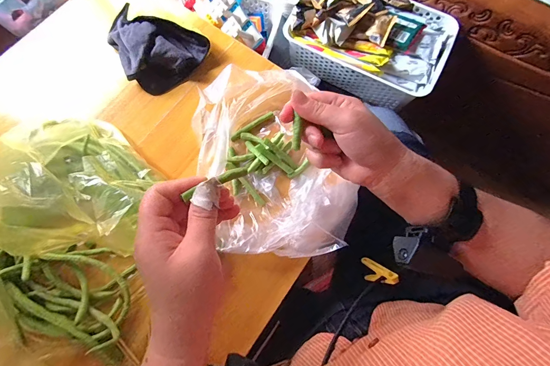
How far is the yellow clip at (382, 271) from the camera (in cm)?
41.0
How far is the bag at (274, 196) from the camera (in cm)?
40.7
